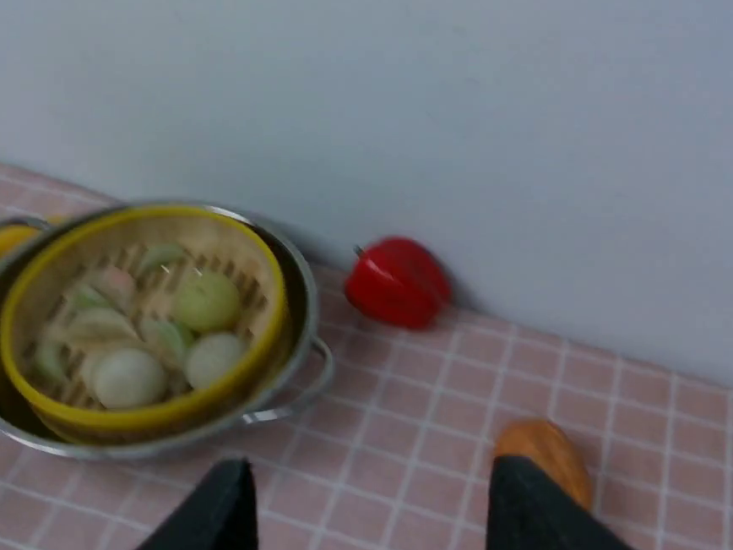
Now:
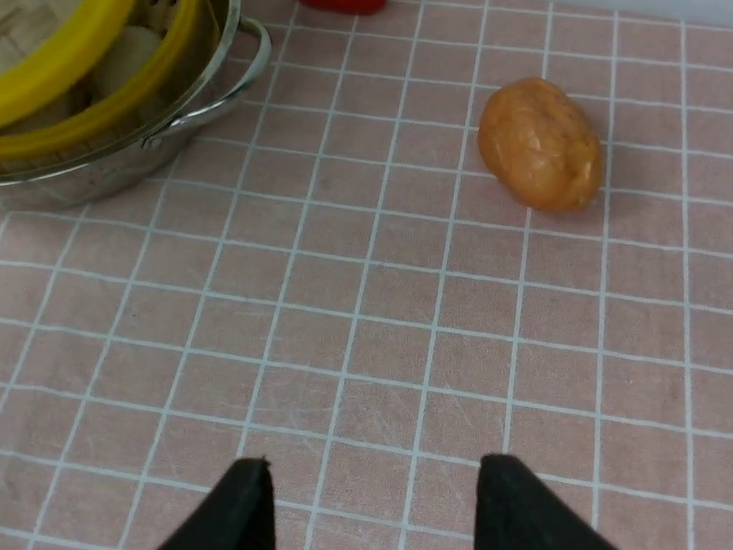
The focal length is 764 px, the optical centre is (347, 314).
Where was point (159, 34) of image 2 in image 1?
[243, 342]
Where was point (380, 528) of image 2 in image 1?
out of view
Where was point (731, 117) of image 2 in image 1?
[707, 466]
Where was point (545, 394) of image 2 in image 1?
out of view
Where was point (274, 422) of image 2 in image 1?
out of view
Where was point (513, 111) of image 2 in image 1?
[521, 446]
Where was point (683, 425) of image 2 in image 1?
out of view
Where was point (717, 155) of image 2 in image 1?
[692, 500]
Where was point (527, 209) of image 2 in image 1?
hidden
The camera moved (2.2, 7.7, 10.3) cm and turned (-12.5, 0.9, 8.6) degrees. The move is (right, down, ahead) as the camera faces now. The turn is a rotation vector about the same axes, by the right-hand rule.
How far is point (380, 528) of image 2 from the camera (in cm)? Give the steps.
In image 1: out of view, so can't triangulate
Depth ≈ 40.4 cm
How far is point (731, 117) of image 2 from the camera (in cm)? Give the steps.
In image 1: (707, 466)
Lens distortion: small
Without the rotation = (707, 466) rotated by (12.5, -0.9, -8.6) degrees = (694, 244)
Shift in y = 244 - 117 = 127 px
Pixels from centre = 244 - 314 = -70 px
Depth = (focal length × move down - pixels from centre × move ahead) / shift = (764 × 7.7 - (-70) × 10.3) / 127 = (5882.8 - (-721)) / 127 = 6603.8 / 127 = 52.0 cm
